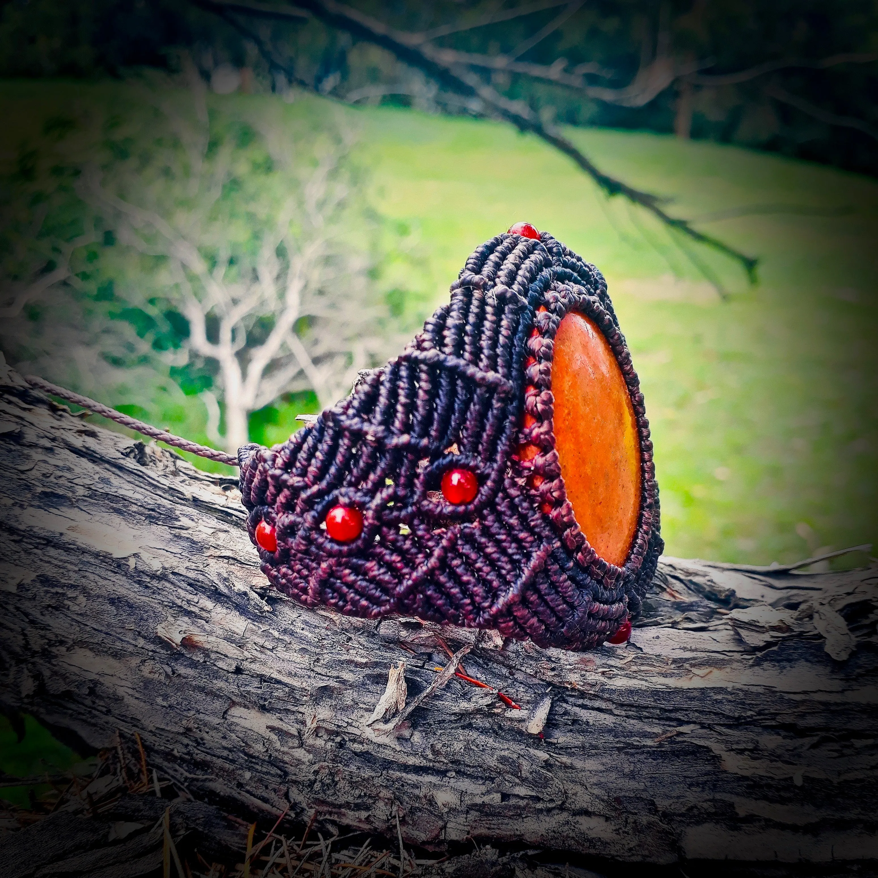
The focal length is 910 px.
Estimate depth: the grey cord tie. Report lengths in centimetres. Tell me briefly.
The depth is 15.0 cm.
How far away does the oval gemstone near [595, 436] sit from the point where this was shot, in centimetres? Tell me briefly.
Approximately 13.4 cm.
Judging from the image, how far is the thin dry stick near [433, 686] from the oval gemstone near [595, 436], in centimetres? Tell me briefly.
roughly 4.4 cm
Along the viewing direction, how far away is the thin dry stick near [433, 686], in centimetres? Tell me briefly.
Its depth is about 13.2 cm.
ok so pixel [206, 558] and pixel [645, 38], which one is further away from the camera in this shot
Tell me briefly.
Farther: pixel [645, 38]
what is distance of pixel [706, 742] to the camera
Report lengths in centimetres. Tell me briefly.
Approximately 13.1 cm.
is pixel [47, 686] further away than 30 cm from cam
(yes/no)
No.
